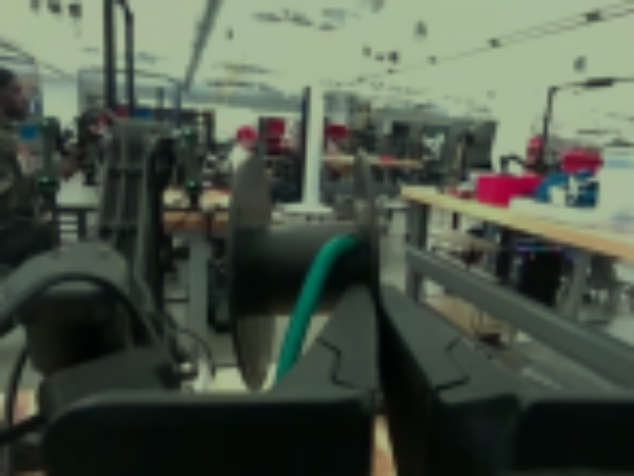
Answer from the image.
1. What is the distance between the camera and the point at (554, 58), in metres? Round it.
about 4.1 m
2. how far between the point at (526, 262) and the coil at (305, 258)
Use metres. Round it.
about 3.1 m
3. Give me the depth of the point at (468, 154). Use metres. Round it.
about 3.6 m
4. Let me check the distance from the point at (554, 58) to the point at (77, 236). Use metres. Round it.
about 4.4 m
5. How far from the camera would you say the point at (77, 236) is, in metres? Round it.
about 2.0 m
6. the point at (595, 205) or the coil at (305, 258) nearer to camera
the coil at (305, 258)
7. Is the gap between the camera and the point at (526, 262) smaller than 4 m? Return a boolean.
true
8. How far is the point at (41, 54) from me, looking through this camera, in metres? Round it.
about 4.7 m
